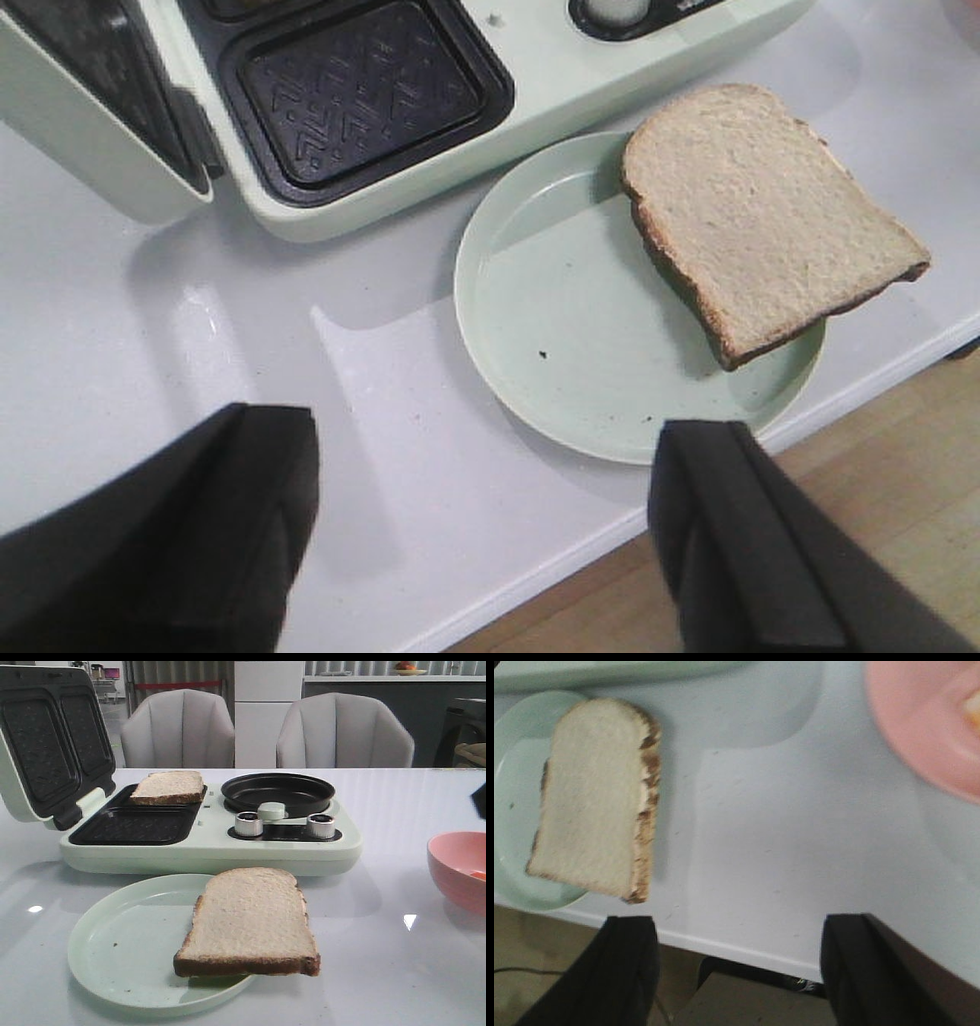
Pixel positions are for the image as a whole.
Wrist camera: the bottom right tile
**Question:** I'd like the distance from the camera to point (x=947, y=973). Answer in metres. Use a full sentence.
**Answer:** Point (x=947, y=973) sits 0.083 metres from the camera.

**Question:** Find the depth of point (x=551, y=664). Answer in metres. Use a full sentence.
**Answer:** Seen from the camera, point (x=551, y=664) lies at a depth of 0.291 metres.

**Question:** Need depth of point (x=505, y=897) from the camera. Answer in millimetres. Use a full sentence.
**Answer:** Point (x=505, y=897) appears at a camera distance of 353 millimetres.

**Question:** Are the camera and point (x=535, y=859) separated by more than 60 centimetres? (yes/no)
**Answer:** No.

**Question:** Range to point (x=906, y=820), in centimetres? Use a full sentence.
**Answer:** In this image, the depth of point (x=906, y=820) is roughly 24.3 centimetres.

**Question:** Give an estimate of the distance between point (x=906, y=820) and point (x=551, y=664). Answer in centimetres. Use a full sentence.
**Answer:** Taking depth into account, point (x=906, y=820) and point (x=551, y=664) are 26.0 centimetres apart.

